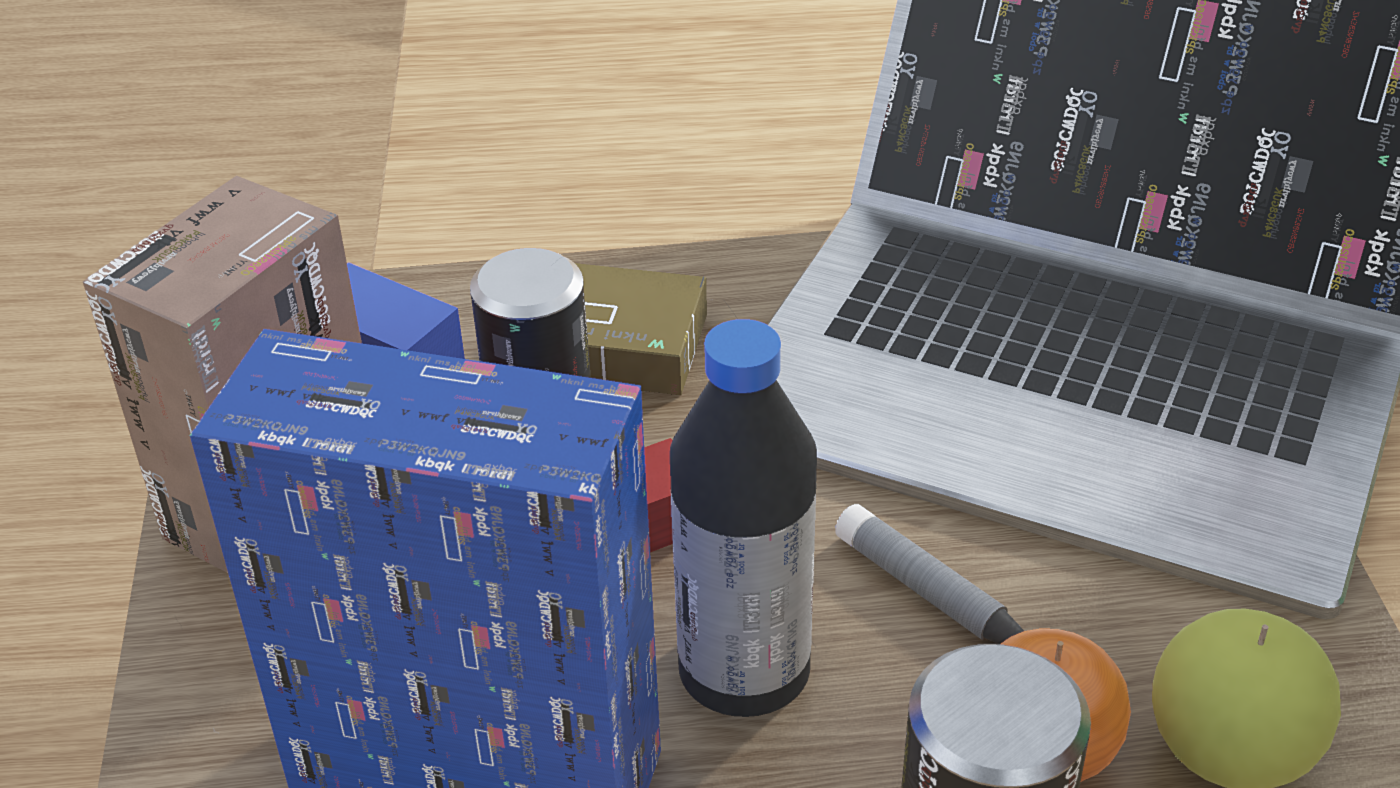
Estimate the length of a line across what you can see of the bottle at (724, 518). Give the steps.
Physical span ≈ 5.9 cm
Endpoints: (672, 518), (814, 518)
Span in pixels = 814 - 672 = 142 px
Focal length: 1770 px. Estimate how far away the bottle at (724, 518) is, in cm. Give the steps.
Distance from the camera = focal length · physical span / span in pixels = 1770 · 5.9 / 142 = 73.5 cm
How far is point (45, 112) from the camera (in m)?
2.389
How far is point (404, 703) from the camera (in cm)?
70.4
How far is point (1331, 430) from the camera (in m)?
0.919
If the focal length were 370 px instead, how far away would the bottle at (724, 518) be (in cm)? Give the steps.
Distance from the camera = focal length · physical span / span in pixels = 370 · 5.9 / 142 = 15.4 cm
